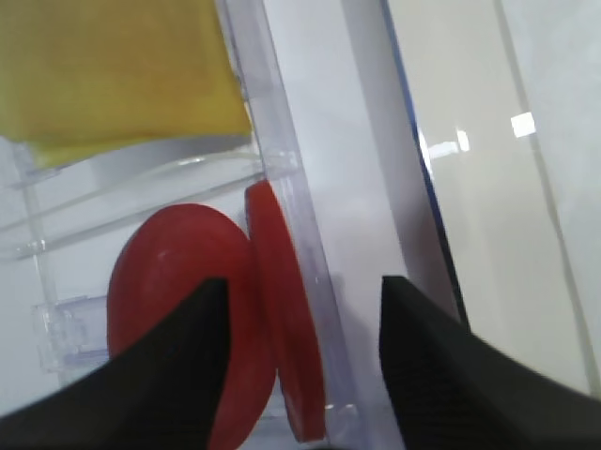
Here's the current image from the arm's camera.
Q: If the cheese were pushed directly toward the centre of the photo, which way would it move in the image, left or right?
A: Right.
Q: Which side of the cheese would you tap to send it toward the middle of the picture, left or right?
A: Left.
